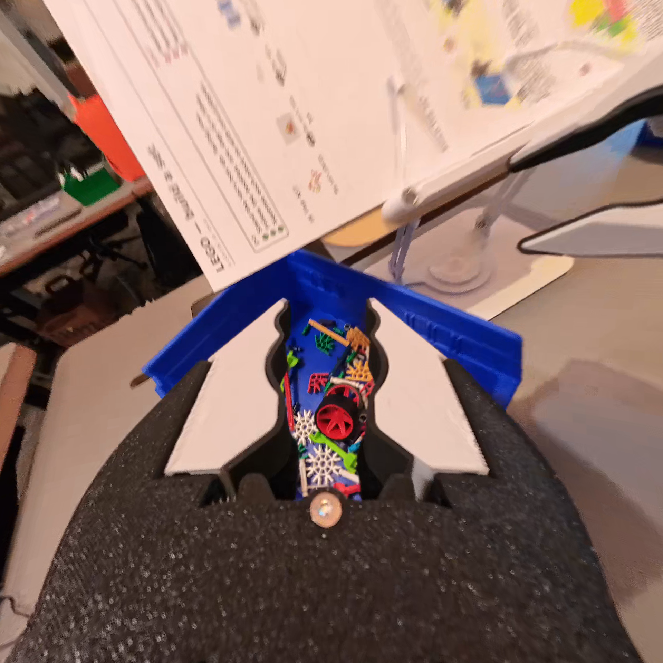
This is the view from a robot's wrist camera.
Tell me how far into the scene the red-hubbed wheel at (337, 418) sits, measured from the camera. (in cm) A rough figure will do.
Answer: Approx. 28 centimetres
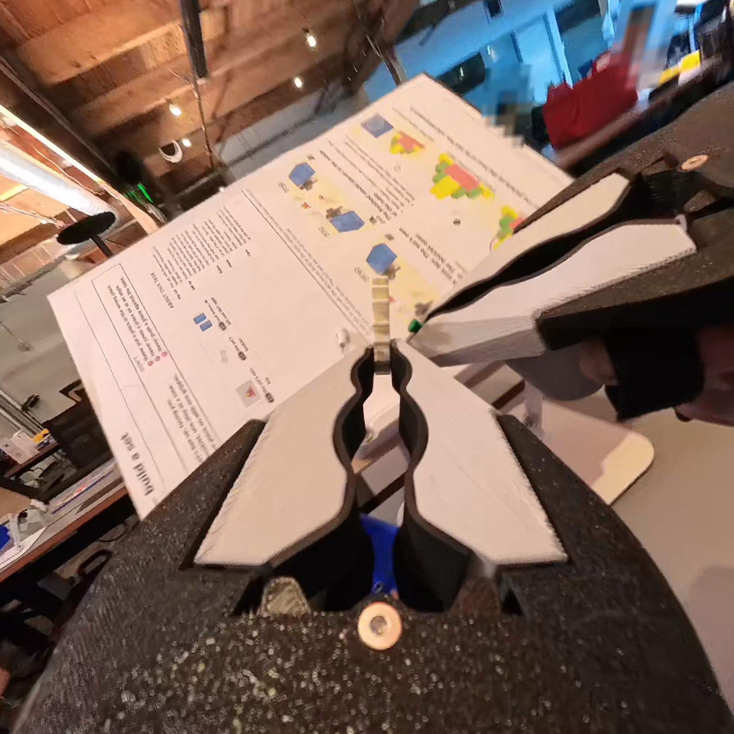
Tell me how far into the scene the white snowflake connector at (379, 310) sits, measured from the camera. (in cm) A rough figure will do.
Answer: Approx. 14 centimetres
